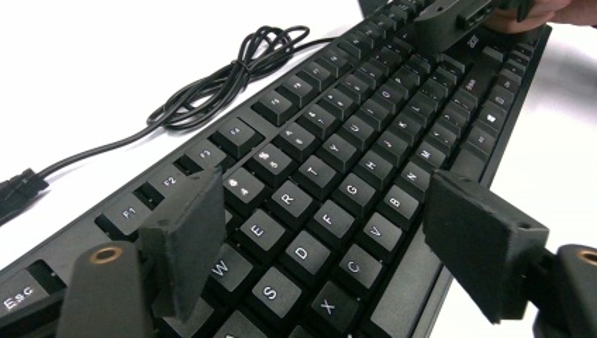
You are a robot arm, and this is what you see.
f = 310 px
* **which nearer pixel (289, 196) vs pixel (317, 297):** pixel (317, 297)
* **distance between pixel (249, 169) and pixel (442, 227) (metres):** 0.083
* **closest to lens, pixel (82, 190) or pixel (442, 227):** pixel (442, 227)
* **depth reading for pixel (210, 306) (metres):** 0.102
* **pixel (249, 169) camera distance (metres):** 0.139
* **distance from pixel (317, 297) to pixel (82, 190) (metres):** 0.114
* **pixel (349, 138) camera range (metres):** 0.159
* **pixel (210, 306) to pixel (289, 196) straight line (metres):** 0.051
